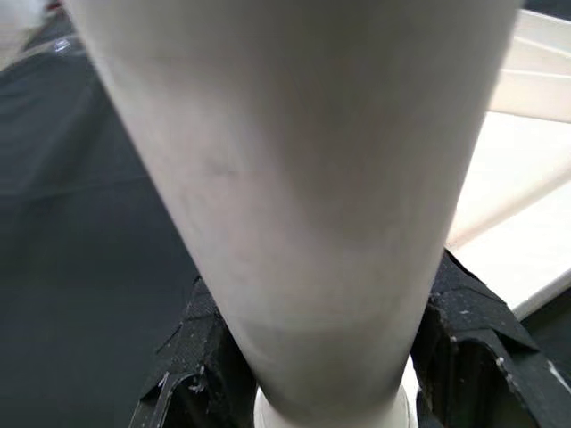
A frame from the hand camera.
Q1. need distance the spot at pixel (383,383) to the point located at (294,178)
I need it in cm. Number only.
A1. 4.5

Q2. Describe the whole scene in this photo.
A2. A smooth, pale, rounded object fills the middle of the view and narrows toward the bottom, where dark jaws sit on either side of it. A dark, smooth surface covers much of the left side, and bright off-white flat pieces are visible on the right.

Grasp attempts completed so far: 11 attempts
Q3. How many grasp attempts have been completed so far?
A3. 11 attempts have been completed so far.

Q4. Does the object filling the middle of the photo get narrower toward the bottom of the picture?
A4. Yes, it tapers toward the bottom of the picture.

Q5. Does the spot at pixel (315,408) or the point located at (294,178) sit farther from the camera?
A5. spot at pixel (315,408)

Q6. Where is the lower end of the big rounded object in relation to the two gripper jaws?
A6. Between them

